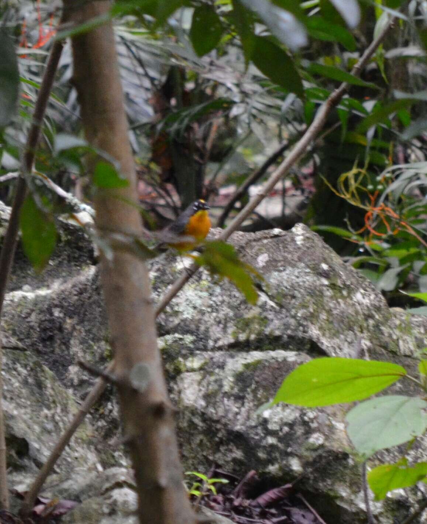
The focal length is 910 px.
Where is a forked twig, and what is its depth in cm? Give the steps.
Position in the image: (230, 227)
Edge pixels: (26, 499), (392, 18)
Apparent span = sqrt((392 - 26)^2 + (499 - 18)^2) = 604 px
True span: about 81.7 cm
Distance = focal length * true span / apparent span = 910 * 81.7 / 604 = 123.1 cm
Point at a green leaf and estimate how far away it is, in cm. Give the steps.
Position in the image: (337, 381)
Edge pixels: (277, 391), (405, 370)
Apparent span = sqrt((405 - 277)^2 + (391 - 370)^2) = 130 px
True span: about 15.6 cm
Distance = focal length * true span / apparent span = 910 * 15.6 / 130 = 109.2 cm
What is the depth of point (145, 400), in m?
0.98
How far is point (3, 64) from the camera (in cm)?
99.6
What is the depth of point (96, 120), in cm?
99.3
